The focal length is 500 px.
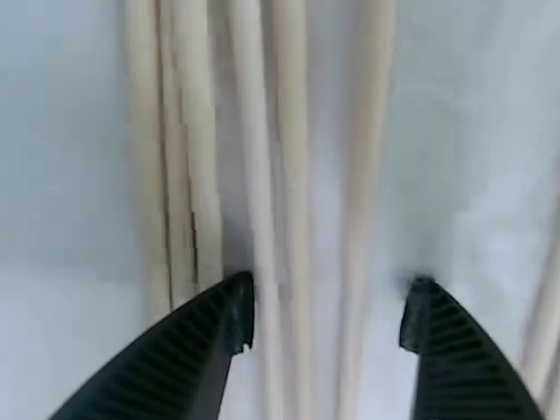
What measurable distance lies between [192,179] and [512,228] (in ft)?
0.26

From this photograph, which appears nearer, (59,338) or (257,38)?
(257,38)

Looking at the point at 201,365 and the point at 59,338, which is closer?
the point at 201,365

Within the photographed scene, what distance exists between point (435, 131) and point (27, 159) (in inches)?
3.72

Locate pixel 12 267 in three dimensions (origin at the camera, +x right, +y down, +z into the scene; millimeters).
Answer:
(-72, 16, 136)

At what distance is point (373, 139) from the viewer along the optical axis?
0.11m

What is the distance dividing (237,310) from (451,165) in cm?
6.1

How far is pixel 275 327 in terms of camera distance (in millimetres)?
141

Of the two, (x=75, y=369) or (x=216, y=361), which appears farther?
(x=75, y=369)

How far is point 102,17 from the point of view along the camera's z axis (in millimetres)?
103

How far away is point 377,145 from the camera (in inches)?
4.47

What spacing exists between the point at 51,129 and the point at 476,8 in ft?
0.31

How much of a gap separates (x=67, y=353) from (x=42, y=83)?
3.29 inches

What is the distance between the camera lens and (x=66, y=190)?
0.12 meters

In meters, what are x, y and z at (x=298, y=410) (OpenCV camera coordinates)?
(0.006, 0.063, 0.157)

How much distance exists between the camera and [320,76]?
0.11 m

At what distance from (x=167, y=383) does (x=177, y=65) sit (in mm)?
64

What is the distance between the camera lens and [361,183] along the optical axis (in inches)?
4.65

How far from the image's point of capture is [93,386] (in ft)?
0.30

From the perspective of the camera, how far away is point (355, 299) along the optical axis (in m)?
0.13

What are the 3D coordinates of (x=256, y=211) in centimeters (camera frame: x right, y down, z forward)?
(-0.6, 0.0, 12.3)
